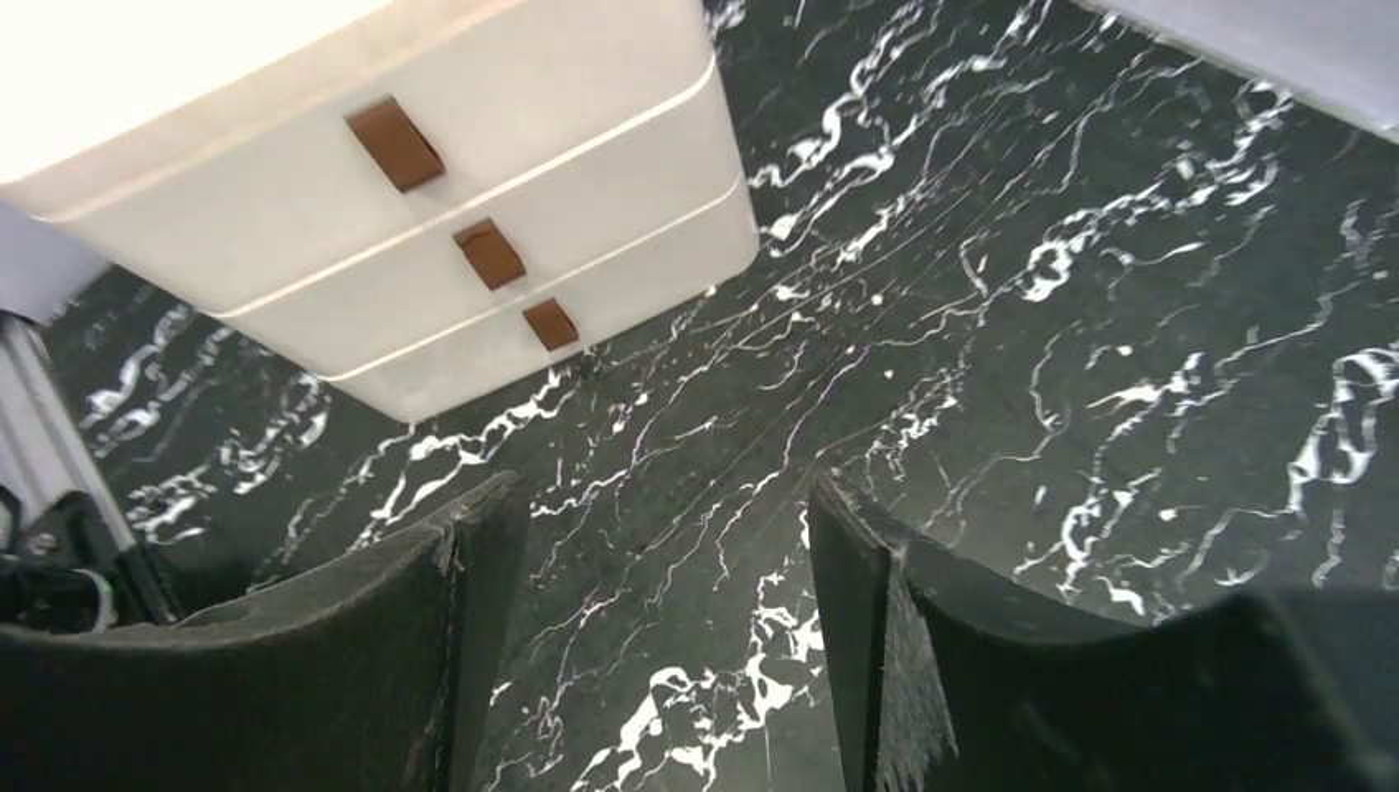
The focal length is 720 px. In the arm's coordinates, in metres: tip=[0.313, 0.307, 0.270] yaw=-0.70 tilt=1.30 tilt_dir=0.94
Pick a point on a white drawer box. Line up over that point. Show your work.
White drawer box: pixel (197, 164)
Going straight down, the gripper lands at: (793, 627)
Gap right in the picture ≈ -0.182 m
Gap up in the picture ≈ 0.140 m
Picture right, in the arm's axes = (cos(yaw), sin(yaw)) = (cos(-0.70), sin(-0.70)) = (0.765, -0.644)
Picture up, in the arm's axes = (-sin(yaw), cos(yaw)) = (0.644, 0.765)
Move = gap right × picture right + gap up × picture up = -0.182 × (0.765, -0.644) + 0.140 × (0.644, 0.765) = (-0.049, 0.224) m
Goal = tip + move = (0.313, 0.307) + (-0.049, 0.224) = (0.264, 0.531) m
Length of the move = √((-0.049)² + 0.224²) = 0.229 m
Lined up before moving (within 0.02 m)? 0.229 ≥ 0.02, so no
